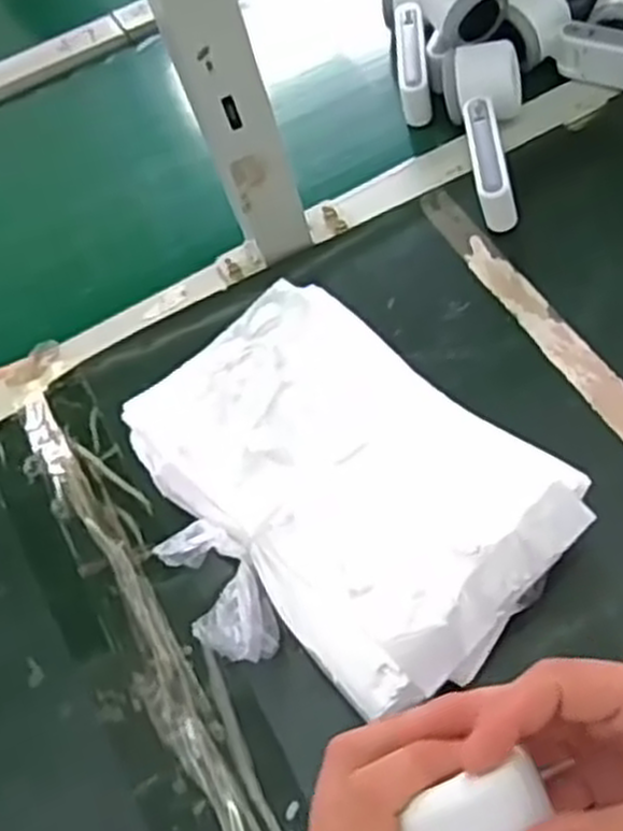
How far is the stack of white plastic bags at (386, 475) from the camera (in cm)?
49.1
